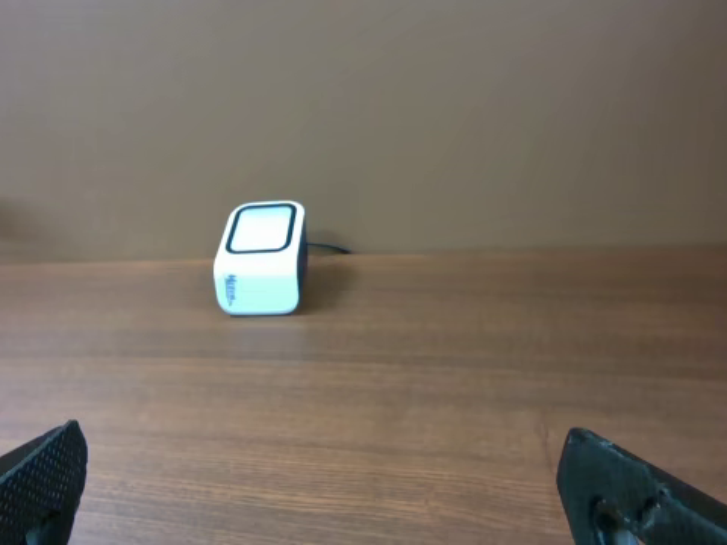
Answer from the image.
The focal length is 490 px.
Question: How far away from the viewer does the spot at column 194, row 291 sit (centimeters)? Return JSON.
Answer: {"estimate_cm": 58.1}

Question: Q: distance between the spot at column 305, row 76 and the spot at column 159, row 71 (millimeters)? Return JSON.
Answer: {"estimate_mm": 177}

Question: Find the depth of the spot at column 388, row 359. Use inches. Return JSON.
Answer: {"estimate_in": 17.1}

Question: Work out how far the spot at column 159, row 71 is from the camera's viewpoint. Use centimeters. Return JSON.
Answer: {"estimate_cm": 56.3}

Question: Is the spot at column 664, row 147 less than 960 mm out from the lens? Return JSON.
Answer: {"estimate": true}

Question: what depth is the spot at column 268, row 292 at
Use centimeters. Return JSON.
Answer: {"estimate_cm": 50.3}

